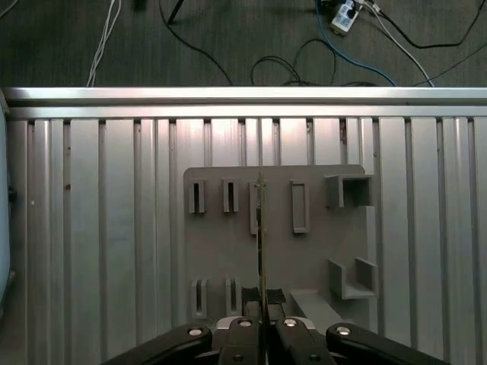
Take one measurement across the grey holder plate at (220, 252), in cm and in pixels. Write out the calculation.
Real size ≈ 20.6 cm
Edge pixels: (186, 249), (368, 245)
Size in the image = √((368 − 186)² + (249 − 245)²) = 182 px
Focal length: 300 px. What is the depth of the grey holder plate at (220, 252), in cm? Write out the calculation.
Distance from the camera = focal length × real size ÷ size in the image = 300 × 20.6 ÷ 182 = 34.0 cm
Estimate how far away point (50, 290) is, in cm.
33.2
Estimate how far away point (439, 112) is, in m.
0.361
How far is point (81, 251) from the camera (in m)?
0.335
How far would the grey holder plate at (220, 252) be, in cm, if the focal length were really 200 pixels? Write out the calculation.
Distance from the camera = focal length × real size ÷ size in the image = 200 × 20.6 ÷ 182 = 22.6 cm
